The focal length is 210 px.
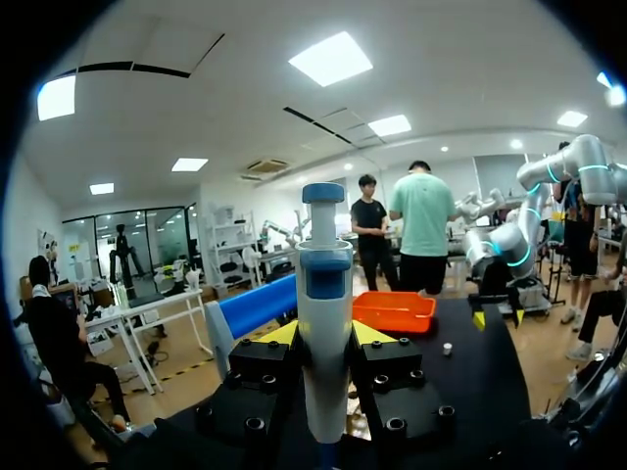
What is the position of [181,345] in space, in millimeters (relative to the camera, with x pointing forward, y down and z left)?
(1840, 1192, 1692)

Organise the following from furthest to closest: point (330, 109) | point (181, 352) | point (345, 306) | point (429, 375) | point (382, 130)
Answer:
point (382, 130), point (330, 109), point (181, 352), point (429, 375), point (345, 306)

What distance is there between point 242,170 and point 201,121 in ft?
7.30

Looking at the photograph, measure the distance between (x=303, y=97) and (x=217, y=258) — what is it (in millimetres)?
3596

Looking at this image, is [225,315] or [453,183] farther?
[453,183]

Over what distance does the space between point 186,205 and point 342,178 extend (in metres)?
4.58

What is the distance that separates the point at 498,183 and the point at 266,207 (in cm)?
631.7

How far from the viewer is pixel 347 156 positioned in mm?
4009

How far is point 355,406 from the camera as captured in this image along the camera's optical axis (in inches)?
10.15

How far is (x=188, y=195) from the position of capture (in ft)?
15.39

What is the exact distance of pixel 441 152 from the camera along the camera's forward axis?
379.3 cm

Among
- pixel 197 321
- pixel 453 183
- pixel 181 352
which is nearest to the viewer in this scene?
pixel 181 352

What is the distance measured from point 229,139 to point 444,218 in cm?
297.9

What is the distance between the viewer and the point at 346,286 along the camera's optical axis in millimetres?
81

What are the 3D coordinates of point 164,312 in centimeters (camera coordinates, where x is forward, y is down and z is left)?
(283.8, 124.2, 293.0)

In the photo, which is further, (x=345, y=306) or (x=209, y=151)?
(x=209, y=151)

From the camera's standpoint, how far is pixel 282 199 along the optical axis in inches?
246.22

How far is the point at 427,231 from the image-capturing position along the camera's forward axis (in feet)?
4.48

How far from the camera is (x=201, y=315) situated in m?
2.79

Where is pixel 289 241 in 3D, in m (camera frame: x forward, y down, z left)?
(3.074, -0.057, 0.511)

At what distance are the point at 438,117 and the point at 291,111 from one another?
222.0 cm

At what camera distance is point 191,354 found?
5.473ft

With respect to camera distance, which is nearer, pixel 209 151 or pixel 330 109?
pixel 330 109
